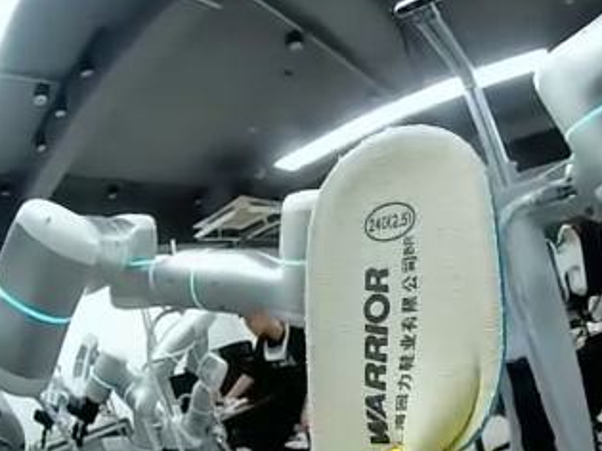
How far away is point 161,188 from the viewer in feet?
16.462

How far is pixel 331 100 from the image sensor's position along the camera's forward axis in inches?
160.99

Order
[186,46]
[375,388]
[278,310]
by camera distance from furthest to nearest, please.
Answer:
[186,46] > [278,310] > [375,388]

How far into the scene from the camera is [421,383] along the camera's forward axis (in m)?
0.111

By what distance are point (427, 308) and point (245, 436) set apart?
2.574 meters

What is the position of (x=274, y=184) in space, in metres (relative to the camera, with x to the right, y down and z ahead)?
(-0.385, -0.571, 5.622)

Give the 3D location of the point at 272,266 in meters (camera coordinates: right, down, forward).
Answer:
(-0.039, 0.054, 0.548)

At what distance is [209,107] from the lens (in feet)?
12.432

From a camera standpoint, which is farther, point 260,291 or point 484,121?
point 484,121

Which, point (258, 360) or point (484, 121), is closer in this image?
point (484, 121)

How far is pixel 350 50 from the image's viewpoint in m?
3.401

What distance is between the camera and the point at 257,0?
2.639 m

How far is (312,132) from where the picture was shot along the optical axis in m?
4.594

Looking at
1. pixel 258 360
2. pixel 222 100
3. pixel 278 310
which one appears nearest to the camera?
pixel 278 310

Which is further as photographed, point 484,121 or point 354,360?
point 484,121

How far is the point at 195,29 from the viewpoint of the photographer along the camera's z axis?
2.766 meters

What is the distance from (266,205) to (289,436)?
10.159 ft

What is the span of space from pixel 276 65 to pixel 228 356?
2.484 m

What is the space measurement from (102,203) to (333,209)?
4995 mm

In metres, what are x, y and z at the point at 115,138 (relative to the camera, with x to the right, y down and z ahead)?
(-1.916, -0.932, 3.744)

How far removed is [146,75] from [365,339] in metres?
3.496

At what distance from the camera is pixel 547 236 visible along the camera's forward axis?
79.1 centimetres

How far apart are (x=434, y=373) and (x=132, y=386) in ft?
4.597
